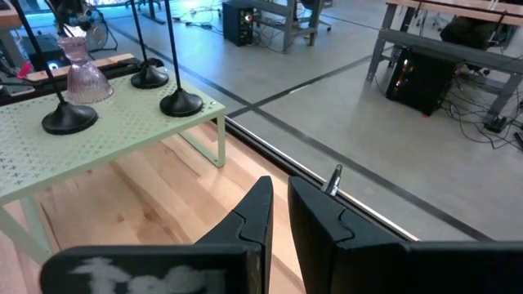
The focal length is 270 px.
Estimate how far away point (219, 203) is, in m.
0.453
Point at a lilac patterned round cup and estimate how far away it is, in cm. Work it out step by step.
Location: (90, 89)
Edges: (80, 37), (92, 102)
Size in the image = √((92 - 80)² + (102 - 37)²) = 66 px
Real size ≈ 9.9 cm
Depth = focal length · real size / size in the image = 270 · 9.9 / 66 = 40.5 cm
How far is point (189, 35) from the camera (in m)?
3.863
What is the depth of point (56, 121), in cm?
35.8
